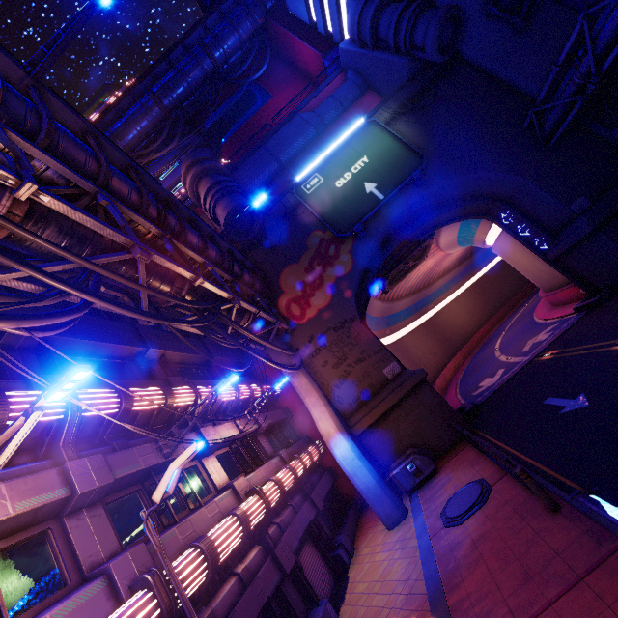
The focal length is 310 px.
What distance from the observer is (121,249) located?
7.70 metres

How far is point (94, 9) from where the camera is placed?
25.0ft

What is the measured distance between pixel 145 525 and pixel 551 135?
86.1 feet

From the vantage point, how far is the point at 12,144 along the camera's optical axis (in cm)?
596

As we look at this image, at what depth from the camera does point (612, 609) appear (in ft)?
15.4

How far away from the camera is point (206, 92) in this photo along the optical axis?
132 ft

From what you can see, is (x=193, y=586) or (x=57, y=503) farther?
(x=193, y=586)

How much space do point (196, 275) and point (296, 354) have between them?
11130mm

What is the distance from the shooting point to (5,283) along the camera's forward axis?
242 inches

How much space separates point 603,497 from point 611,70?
19.7 meters

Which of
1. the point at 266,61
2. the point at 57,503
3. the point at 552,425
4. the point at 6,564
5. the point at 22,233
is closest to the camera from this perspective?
the point at 22,233

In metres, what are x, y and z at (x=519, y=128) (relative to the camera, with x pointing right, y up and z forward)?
(13.37, 11.41, 19.58)

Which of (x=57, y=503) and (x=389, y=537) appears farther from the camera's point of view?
(x=389, y=537)

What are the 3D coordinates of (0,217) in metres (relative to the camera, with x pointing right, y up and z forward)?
(-4.65, 1.38, 4.66)

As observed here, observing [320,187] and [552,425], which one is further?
[320,187]

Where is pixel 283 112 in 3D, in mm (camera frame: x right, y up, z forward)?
(-3129, 24027, 37781)

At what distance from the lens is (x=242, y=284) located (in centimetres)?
1638

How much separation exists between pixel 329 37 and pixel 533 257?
98.6 ft

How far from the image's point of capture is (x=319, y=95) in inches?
1043

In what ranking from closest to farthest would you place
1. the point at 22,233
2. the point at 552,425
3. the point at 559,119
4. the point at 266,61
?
the point at 22,233, the point at 552,425, the point at 559,119, the point at 266,61

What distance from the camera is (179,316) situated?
10.7 meters

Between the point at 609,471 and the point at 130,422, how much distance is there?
12.7 meters

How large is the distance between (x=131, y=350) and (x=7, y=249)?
20.0ft
